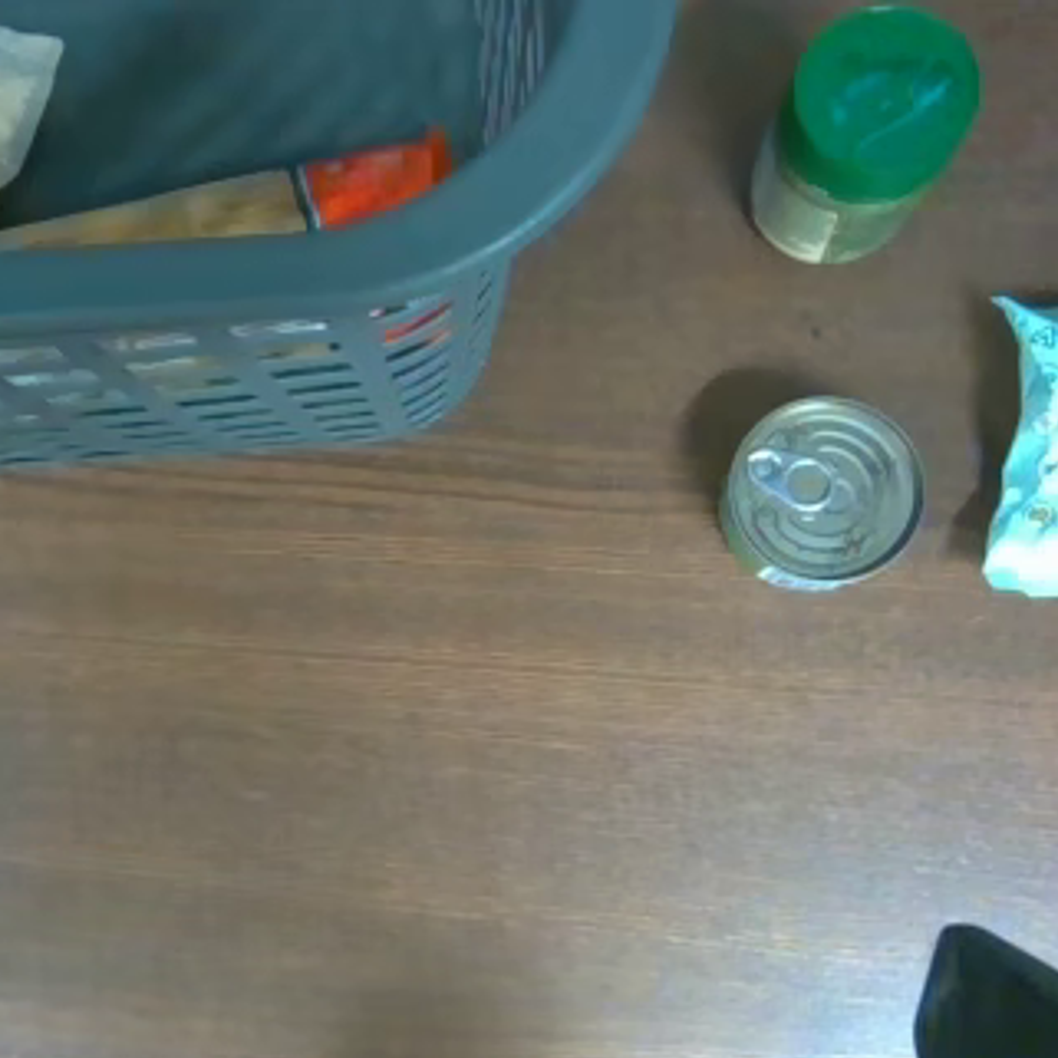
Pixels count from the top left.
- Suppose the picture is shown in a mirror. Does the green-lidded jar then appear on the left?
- yes
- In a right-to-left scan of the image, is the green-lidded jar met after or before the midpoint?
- before
